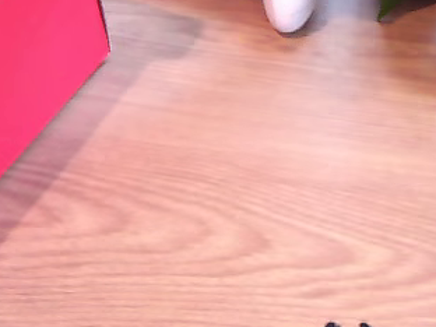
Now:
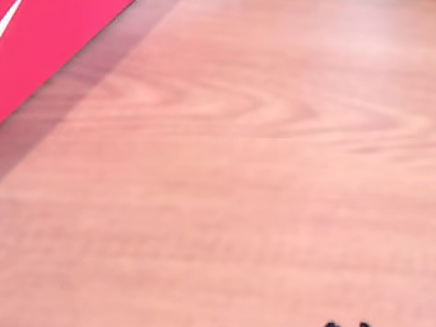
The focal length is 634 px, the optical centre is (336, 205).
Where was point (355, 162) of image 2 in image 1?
[308, 310]
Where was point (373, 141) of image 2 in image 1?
[329, 281]
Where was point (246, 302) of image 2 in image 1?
out of view
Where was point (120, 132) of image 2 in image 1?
[56, 271]
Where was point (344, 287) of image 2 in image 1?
out of view
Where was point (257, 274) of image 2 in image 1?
out of view
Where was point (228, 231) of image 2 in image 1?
out of view
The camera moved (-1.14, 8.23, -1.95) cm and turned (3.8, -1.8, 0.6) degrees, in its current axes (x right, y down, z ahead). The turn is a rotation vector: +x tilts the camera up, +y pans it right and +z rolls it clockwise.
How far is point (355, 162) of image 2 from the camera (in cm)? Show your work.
In image 1: (308, 310)
Lens distortion: small
Corrected for the turn = (308, 310) rotated by (-3.8, 1.8, -0.6) degrees = (329, 354)
Parallax in y = 354 - 162 = 192 px
Pixels from centre = 354 - 205 = 149 px
Depth = (focal length * move down - pixels from centre * move ahead) / parallax = (634 * 8.23 - 149 * (-1.95)) / 192 = (5217.82 - (-290.55)) / 192 = 5508.37 / 192 = 28.7 cm
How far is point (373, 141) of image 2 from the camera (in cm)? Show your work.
In image 1: (329, 281)
Lens distortion: small
Corrected for the turn = (329, 281) rotated by (-3.8, 1.8, -0.6) degrees = (350, 324)
Parallax in y = 324 - 141 = 183 px
Pixels from centre = 324 - 205 = 119 px
Depth = (focal length * move down - pixels from centre * move ahead) / parallax = (634 * 8.23 - 119 * (-1.95)) / 183 = (5217.82 - (-232.05)) / 183 = 5449.87 / 183 = 29.8 cm
